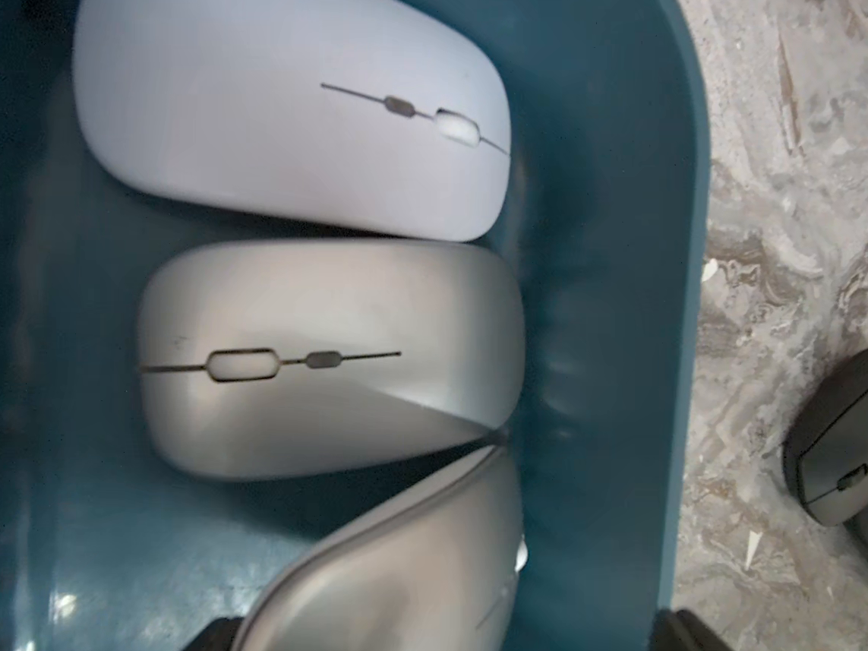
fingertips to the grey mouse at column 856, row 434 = 25 centimetres
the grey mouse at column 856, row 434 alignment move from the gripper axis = Right by 20 centimetres; down by 6 centimetres
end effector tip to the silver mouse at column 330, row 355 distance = 6 centimetres
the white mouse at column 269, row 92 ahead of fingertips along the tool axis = 7 centimetres
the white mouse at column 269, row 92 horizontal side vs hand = Left
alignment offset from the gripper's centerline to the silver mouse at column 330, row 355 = Left by 3 centimetres; up by 3 centimetres
